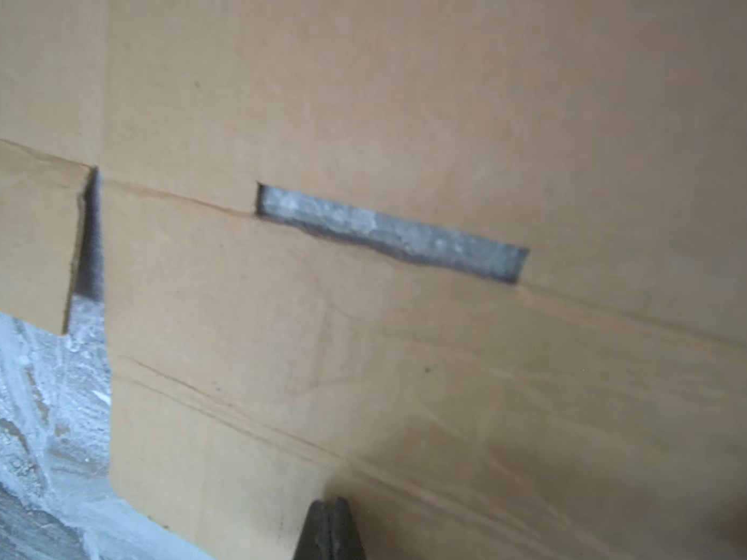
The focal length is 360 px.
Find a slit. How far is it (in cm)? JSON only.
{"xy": [414, 242], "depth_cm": 7.5}
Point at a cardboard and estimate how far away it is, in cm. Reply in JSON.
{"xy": [22, 237], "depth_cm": 11.7}
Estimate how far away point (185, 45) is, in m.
0.083
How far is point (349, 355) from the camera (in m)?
0.086
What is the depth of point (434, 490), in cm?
8.7
